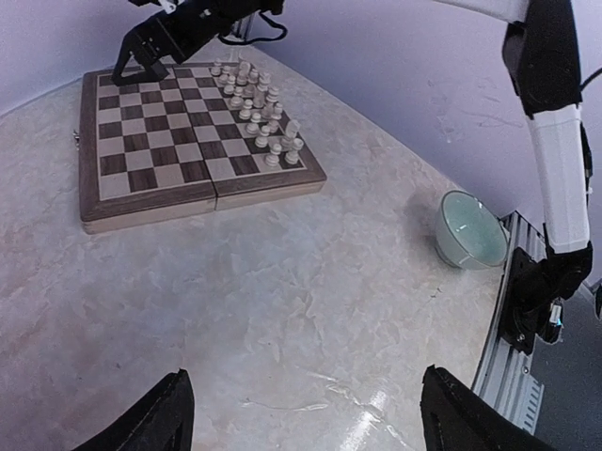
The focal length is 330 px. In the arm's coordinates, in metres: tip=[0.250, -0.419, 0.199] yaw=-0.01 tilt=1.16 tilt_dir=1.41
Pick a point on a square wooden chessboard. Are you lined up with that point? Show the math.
Square wooden chessboard: pixel (167, 152)
Going straight down, the gripper lands at: (232, 427)
Offset right in the image ≈ -0.107 m
Offset up in the image ≈ 0.268 m
Image right, in the arm's axes = (cos(yaw), sin(yaw)) = (cos(-0.01), sin(-0.01)) = (1.000, -0.010)
Image up, in the arm's axes = (-sin(yaw), cos(yaw)) = (0.010, 1.000)
Move = offset right · image right + offset up · image up = -0.107 · (1.000, -0.010) + 0.268 · (0.010, 1.000) = (-0.104, 0.269) m
New position = tip + move = (0.250, -0.419) + (-0.104, 0.269) = (0.146, -0.150) m
Distance to move = √((-0.104)² + 0.269²) = 0.288 m
Lined up (within 0.02 m)? 0.288 ≥ 0.02, so no
